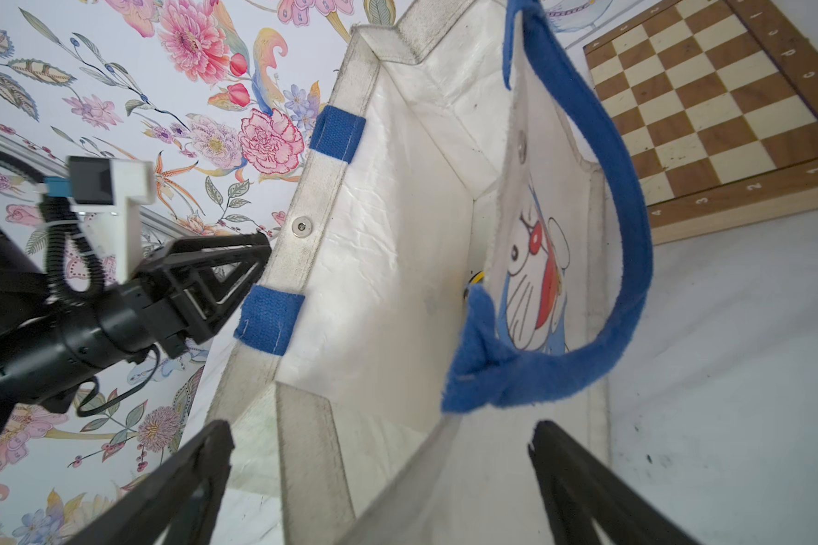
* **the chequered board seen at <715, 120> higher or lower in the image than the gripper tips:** higher
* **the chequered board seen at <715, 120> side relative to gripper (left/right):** right
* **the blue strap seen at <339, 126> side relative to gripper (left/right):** left
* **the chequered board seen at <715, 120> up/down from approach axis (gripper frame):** up 0.074 m
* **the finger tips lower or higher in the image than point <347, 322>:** lower
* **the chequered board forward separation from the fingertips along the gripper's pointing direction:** 0.202 m
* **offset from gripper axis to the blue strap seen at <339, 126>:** left 0.034 m / up 0.069 m
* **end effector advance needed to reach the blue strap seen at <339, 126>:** 0.202 m
